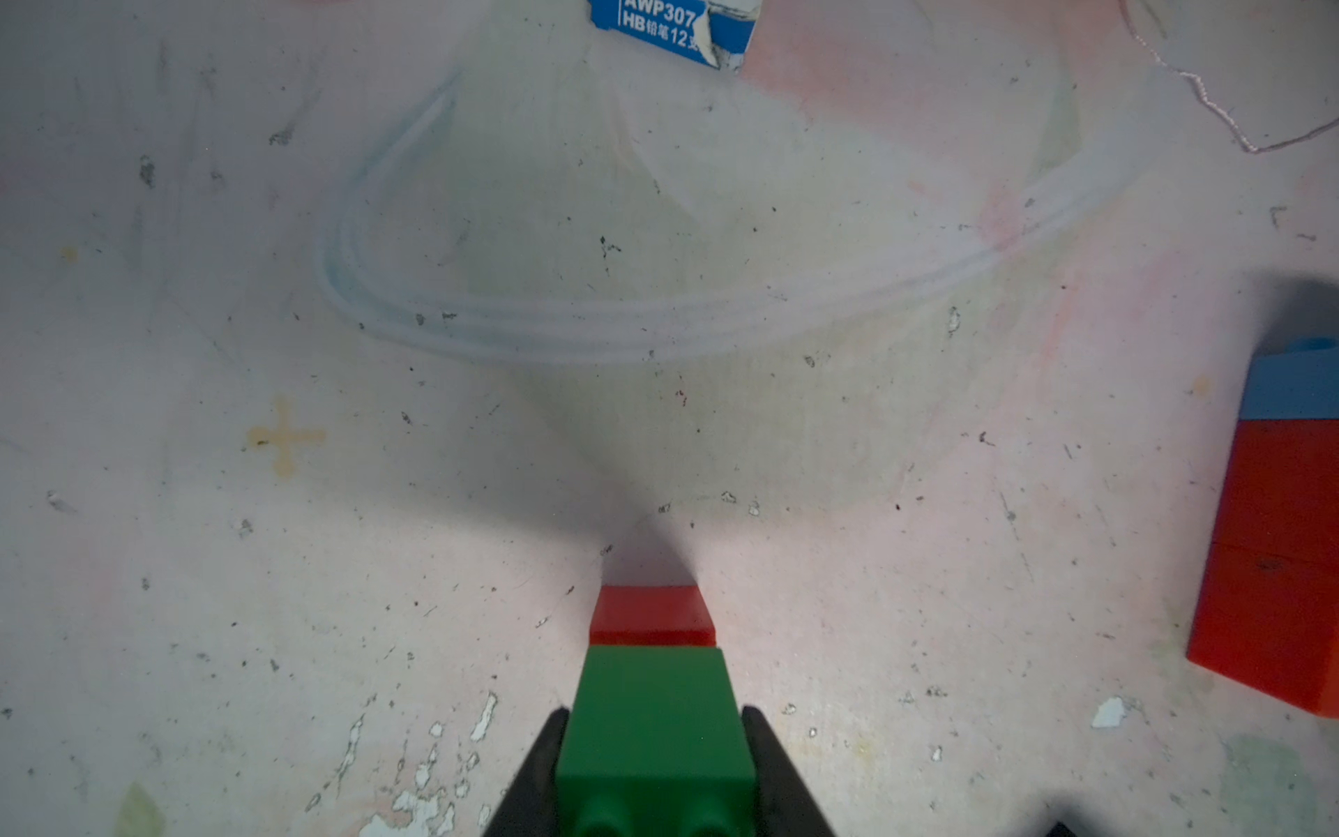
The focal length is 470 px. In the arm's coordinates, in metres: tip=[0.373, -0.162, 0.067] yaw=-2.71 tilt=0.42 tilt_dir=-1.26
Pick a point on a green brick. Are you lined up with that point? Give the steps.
Green brick: at (652, 709)
Spot straight below the gripper: (655, 714)
Error right in the picture ~ 0.000 m
Error up in the picture ~ 0.009 m
Picture right, in the arm's axes = (cos(yaw), sin(yaw)) = (cos(-2.71), sin(-2.71)) = (-0.908, -0.418)
Picture up, in the arm's axes = (-sin(yaw), cos(yaw)) = (0.418, -0.908)
Move = error right * picture right + error up * picture up = 0.000 * (-0.908, -0.418) + 0.009 * (0.418, -0.908) = (0.004, -0.008) m
Goal = tip + move = (0.373, -0.162) + (0.004, -0.008) = (0.377, -0.170) m
Length of the move = sqrt(0.004**2 + (-0.008)**2) = 0.009 m
Lined up (within 0.02 m)? 0.009 < 0.02, so yes
